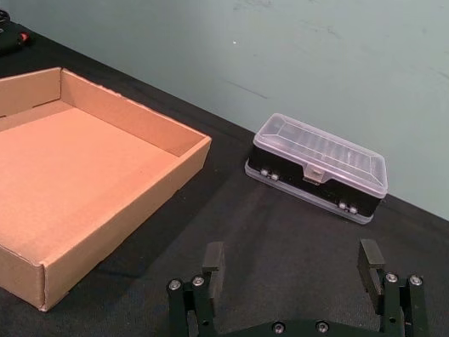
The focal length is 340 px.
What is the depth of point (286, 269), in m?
0.284
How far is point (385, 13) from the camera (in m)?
0.611
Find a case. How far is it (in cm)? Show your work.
Location: (319, 164)
Endpoints: (253, 140), (385, 196)
Size in pixels = sqrt((385 - 253)^2 + (196 - 140)^2) = 143 px
Real size: about 15.1 cm
Depth = focal length * real size / size in pixels = 340 * 15.1 / 143 = 35.9 cm
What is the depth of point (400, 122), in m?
0.671
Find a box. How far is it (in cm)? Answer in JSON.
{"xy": [122, 212], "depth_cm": 23.0}
